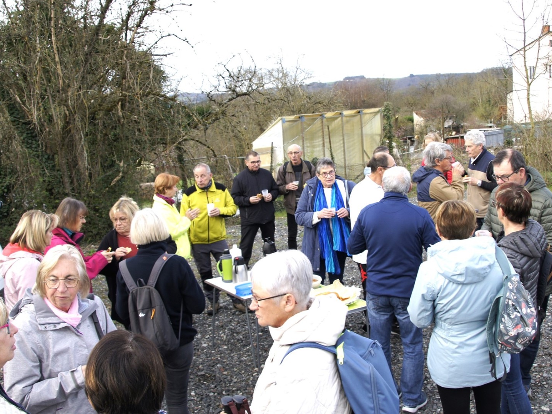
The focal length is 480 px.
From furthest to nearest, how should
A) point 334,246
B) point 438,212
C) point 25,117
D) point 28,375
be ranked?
point 25,117, point 334,246, point 438,212, point 28,375

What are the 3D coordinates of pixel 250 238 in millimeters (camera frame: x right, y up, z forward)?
(-324, -395, 6143)

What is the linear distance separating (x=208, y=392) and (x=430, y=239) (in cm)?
223

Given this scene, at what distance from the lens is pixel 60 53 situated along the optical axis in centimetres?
973

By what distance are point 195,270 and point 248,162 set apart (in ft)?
8.60

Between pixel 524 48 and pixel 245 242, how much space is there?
43.4 ft

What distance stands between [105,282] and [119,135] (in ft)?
14.1

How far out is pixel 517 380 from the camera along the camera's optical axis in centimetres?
276

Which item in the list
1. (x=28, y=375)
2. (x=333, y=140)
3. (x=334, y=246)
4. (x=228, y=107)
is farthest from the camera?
(x=333, y=140)

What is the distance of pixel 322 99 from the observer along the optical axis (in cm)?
2282

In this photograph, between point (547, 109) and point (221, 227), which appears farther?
point (547, 109)

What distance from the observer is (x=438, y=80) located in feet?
154

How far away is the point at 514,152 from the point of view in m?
3.66

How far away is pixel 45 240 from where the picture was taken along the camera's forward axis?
3445mm

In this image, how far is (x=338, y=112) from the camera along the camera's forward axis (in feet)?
50.8

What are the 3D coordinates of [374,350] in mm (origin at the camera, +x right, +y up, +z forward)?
(373, -543, 1797)

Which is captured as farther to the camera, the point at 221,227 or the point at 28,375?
the point at 221,227

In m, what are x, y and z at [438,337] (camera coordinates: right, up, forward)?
(0.89, -0.72, 2.59)

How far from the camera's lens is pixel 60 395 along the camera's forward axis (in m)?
2.26

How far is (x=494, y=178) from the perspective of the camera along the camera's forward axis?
462 centimetres

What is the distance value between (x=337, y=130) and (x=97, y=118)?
776cm

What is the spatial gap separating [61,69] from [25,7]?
120 centimetres

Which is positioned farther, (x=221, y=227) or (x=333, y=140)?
(x=333, y=140)
